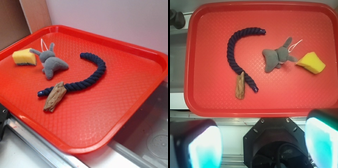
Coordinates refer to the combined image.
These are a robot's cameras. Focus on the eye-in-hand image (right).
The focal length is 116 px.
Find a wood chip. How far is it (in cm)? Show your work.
Position in the image: (240, 86)
Edge pixels: (239, 99), (241, 74)
Size in the image = sqrt((241 - 239)**2 + (99 - 74)**2) = 25 px
Physical size ~ 6.1 cm
Depth = focal length * physical size / size in the image = 116 * 6.1 / 25 = 28.3 cm
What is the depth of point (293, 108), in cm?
29.1
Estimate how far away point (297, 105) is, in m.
0.292
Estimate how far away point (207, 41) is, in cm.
30.0
